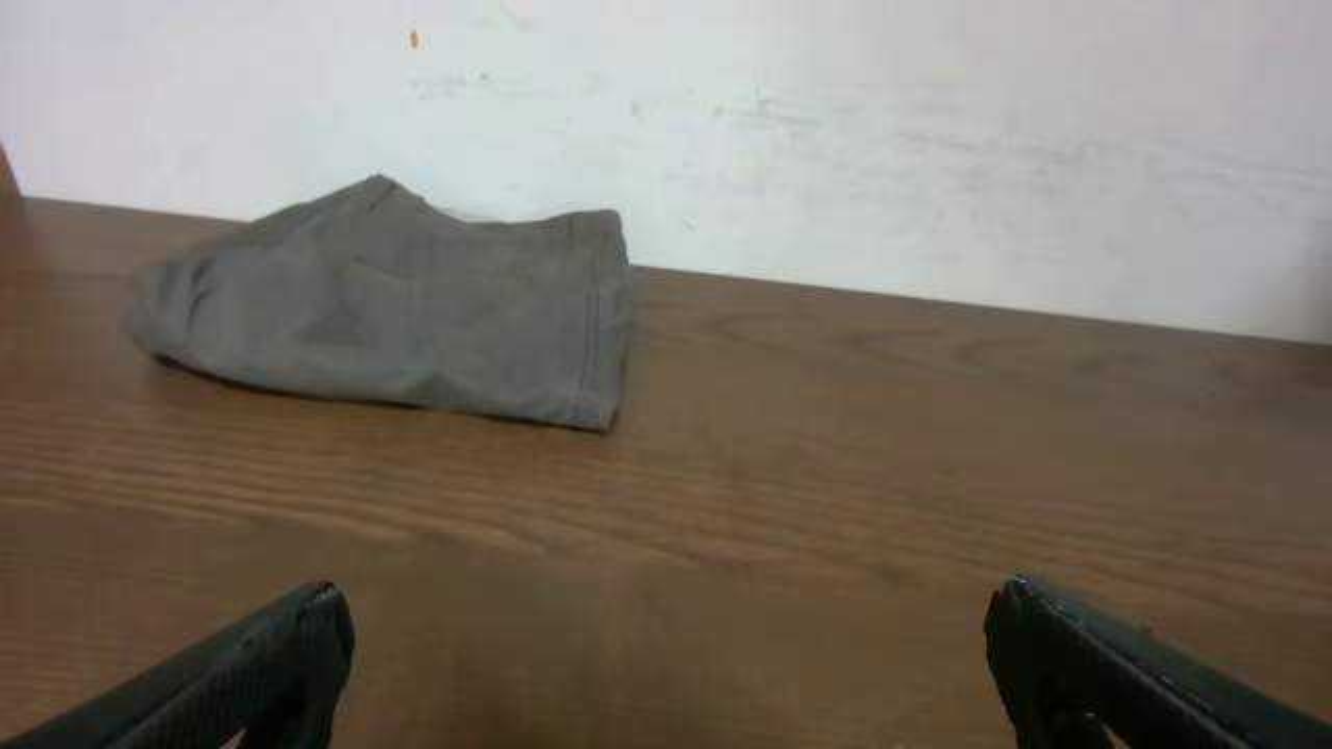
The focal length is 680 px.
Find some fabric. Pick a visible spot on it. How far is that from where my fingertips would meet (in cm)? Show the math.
Where the fingertips would meet: pixel (664, 615), depth ≈ 9.5 cm
Fabric: pixel (363, 300), depth ≈ 42.7 cm
Ahead = object depth − fingertip depth = 42.7 − 9.5 = 33.2 cm
Right of the fingertips ≈ -19.4 cm
Down from the fingertips ≈ -8.2 cm
Distance = √(ahead² + right² + down²) = √(33.2² + (-19.4)² + (-8.2)²) = 39.3 cm
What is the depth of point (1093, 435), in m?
0.466
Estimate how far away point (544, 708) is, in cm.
25.0
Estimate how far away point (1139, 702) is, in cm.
6.5
